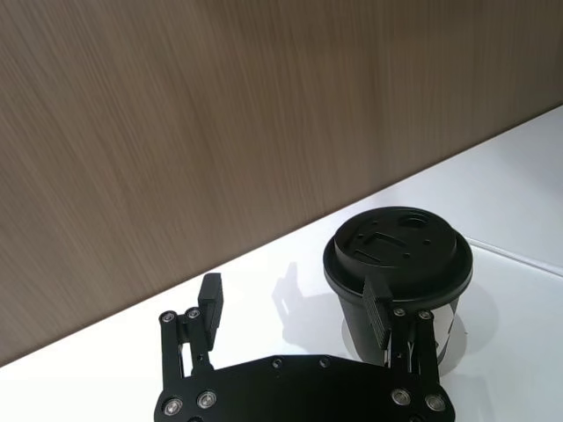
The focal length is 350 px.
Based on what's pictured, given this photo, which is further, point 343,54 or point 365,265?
point 343,54

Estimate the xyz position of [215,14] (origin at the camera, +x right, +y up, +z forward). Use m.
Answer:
(-0.058, 0.177, 0.306)

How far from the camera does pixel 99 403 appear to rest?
28.3 cm

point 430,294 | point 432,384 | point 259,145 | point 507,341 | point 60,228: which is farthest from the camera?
point 259,145

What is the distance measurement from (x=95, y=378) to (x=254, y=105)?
298 millimetres

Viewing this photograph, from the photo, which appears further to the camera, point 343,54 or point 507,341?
point 343,54

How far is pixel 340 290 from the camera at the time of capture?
0.636 feet

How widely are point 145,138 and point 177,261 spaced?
14.0 centimetres

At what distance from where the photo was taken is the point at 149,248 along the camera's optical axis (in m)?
0.364

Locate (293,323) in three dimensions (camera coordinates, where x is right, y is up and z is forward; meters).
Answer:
(0.012, -0.100, 0.313)

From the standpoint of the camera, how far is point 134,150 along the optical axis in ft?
1.049

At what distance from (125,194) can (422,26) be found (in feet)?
1.264

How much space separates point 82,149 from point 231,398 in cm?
27.4

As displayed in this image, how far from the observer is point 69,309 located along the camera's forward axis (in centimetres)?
34.9

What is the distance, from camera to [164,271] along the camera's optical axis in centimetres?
38.2

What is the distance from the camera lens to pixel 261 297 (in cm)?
34.9

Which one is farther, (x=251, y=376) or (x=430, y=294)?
(x=430, y=294)

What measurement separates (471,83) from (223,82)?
36.3 centimetres

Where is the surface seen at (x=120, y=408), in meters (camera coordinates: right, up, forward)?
(-0.129, -0.158, 0.276)

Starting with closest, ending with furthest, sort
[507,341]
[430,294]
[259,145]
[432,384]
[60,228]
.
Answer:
1. [432,384]
2. [430,294]
3. [507,341]
4. [60,228]
5. [259,145]

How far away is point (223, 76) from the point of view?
1.085ft

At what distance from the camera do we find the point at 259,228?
0.418 metres

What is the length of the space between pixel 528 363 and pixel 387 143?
29.7 centimetres
